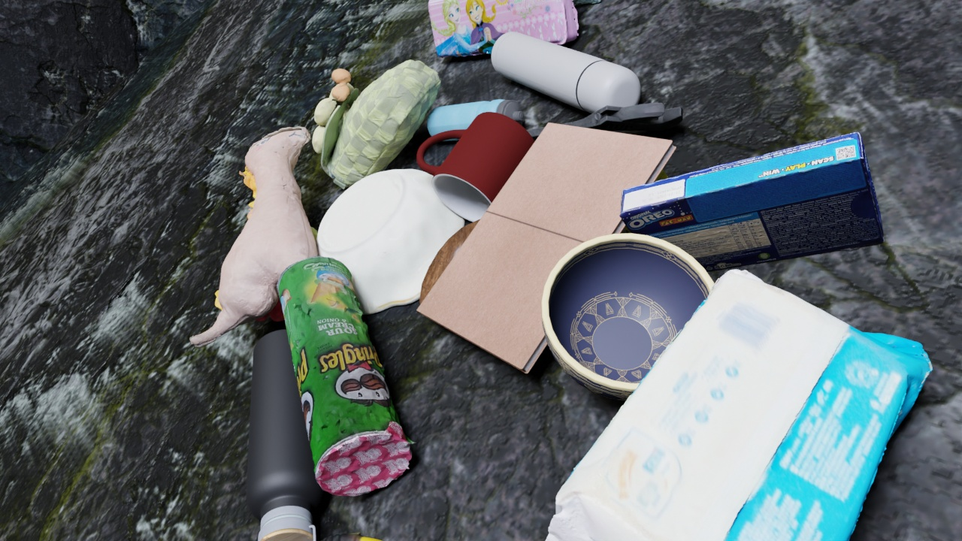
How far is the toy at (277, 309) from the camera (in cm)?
78.3
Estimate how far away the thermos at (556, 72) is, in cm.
72.9
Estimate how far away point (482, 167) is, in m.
0.64
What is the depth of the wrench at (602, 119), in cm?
67.4
